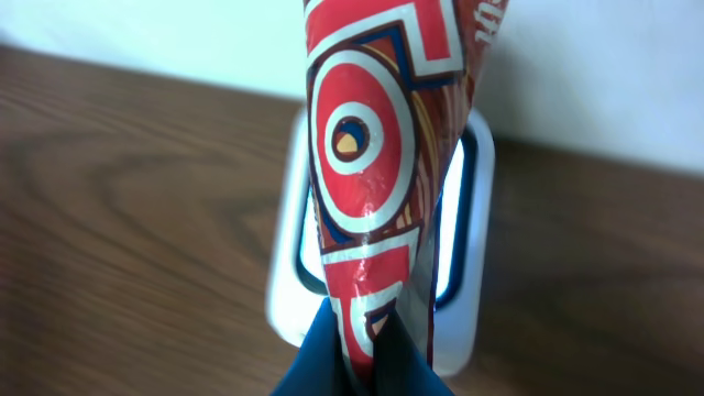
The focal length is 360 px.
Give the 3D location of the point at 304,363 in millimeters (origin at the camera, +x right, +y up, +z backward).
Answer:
(-8, -29, -61)

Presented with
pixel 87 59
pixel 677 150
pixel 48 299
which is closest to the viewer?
pixel 677 150

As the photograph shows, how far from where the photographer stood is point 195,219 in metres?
0.257

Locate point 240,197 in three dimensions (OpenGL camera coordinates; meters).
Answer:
(-0.080, -0.001, -0.263)

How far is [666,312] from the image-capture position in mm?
206

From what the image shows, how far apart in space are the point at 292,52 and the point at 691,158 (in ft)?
0.862

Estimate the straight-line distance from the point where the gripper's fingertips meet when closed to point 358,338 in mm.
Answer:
30

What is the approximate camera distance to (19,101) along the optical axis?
329 millimetres

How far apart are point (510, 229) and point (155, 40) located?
296mm

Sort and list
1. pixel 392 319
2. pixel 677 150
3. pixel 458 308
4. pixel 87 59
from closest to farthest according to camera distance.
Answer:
pixel 392 319 → pixel 458 308 → pixel 677 150 → pixel 87 59

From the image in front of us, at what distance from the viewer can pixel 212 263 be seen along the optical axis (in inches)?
9.50

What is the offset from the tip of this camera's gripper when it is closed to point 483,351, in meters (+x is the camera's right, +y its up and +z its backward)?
(0.078, -0.054, -0.109)

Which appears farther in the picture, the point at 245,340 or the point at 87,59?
the point at 87,59

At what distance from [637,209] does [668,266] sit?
39mm

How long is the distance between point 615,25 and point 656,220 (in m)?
0.140

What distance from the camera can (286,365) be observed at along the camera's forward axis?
20.9 centimetres

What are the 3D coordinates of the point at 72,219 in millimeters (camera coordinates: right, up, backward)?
(-208, -17, -266)

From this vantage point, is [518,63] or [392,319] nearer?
[392,319]

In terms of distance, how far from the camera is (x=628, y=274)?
21.7cm

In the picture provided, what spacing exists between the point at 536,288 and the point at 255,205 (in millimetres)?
194

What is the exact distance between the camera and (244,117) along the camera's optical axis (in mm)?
298

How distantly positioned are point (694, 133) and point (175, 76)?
372mm

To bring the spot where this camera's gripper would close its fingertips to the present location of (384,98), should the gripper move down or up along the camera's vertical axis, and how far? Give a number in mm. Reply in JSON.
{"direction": "up", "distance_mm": 52}

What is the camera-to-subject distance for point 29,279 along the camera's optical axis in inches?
9.69

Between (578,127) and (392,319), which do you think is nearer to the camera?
(392,319)

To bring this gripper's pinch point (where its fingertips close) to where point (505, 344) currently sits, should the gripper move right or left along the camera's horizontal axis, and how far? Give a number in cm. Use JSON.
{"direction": "right", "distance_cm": 9.1}

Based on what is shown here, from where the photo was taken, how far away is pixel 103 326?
22.8 centimetres
